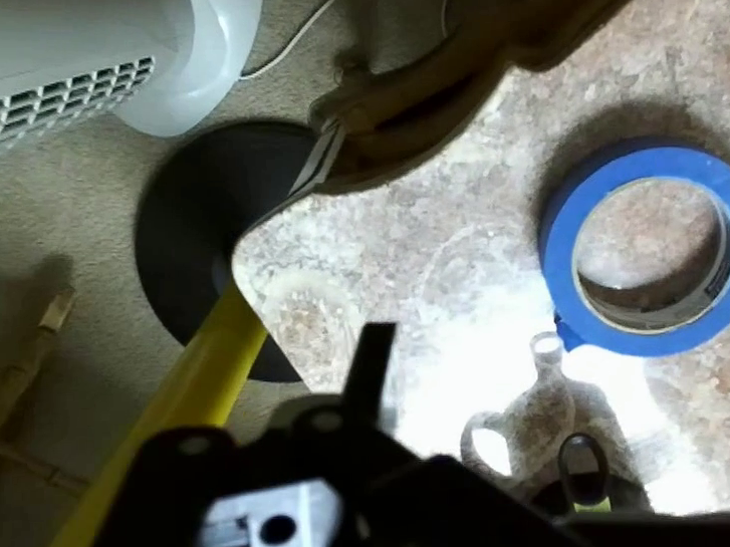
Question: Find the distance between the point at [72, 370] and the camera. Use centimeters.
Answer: The estimated depth of the point at [72, 370] from the camera is 113.6 cm.

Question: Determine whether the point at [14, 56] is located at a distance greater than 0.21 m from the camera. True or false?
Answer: true

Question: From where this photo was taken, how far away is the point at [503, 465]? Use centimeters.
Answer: From where the picture was taken, the point at [503, 465] is about 42.2 cm away.

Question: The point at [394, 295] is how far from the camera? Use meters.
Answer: The point at [394, 295] appears at a camera distance of 0.390 m.

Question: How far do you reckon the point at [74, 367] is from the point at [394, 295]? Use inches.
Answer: Taking depth into account, the point at [74, 367] and the point at [394, 295] are 34.2 in apart.

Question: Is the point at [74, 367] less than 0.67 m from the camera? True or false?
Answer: false

